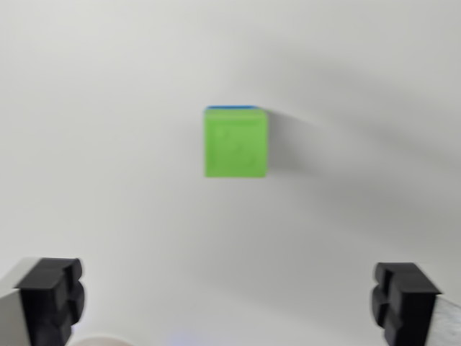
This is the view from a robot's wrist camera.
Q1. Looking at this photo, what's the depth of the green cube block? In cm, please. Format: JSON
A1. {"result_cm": 30.2}

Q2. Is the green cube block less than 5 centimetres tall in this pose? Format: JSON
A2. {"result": false}

